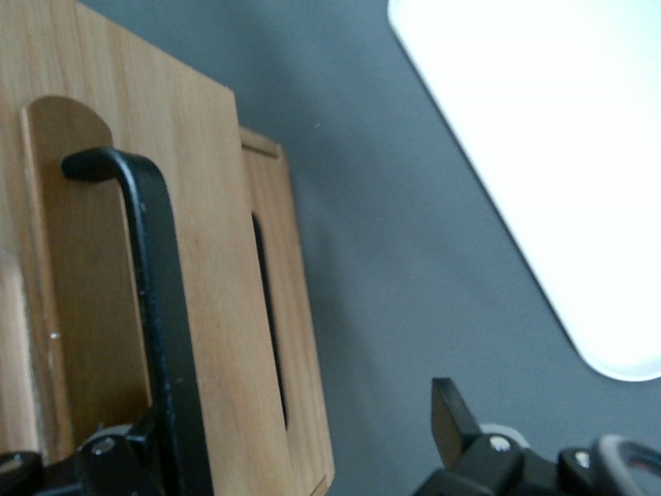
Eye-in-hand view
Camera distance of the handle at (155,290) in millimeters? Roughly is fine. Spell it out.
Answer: one hundred nineteen millimetres
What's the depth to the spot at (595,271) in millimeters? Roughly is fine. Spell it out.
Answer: three hundred twelve millimetres
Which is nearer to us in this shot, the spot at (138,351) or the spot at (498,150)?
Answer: the spot at (138,351)
